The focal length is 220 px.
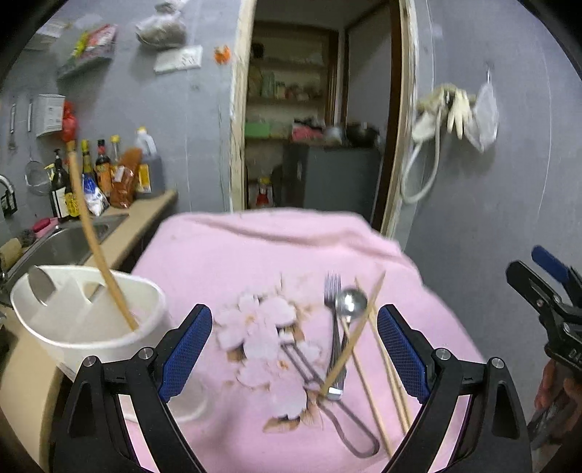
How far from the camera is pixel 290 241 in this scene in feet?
1.363

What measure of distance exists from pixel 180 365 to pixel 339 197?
4.337 ft

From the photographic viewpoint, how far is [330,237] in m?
0.411

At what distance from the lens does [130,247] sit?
1.271 ft

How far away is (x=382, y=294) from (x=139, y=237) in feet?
1.684

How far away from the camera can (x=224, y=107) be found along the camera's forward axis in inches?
25.35

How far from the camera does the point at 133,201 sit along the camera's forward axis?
2.047 feet

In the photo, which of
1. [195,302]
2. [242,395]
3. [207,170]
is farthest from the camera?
[207,170]

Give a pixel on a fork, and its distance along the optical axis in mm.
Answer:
(334, 320), 267 mm

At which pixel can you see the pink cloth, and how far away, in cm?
(226, 255), 37.0 cm

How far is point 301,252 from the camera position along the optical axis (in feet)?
1.305

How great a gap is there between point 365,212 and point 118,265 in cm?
137.1

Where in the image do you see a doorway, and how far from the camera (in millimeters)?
(317, 120), 1890 millimeters

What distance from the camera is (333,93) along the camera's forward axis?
1.678 metres

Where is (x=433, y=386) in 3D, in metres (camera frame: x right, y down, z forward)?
(0.048, 0.048, 0.053)

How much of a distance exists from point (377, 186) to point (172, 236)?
4.217 feet

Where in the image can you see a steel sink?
[69,240]

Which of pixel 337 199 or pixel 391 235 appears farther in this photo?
pixel 337 199

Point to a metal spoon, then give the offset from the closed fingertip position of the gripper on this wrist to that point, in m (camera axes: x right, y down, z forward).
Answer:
(350, 303), offset (0.075, 0.040, 0.143)

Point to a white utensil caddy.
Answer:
[84, 320]

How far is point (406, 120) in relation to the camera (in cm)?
78.0

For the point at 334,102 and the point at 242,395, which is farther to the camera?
the point at 334,102

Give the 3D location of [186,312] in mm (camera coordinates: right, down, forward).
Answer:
(-136, 87, 256)
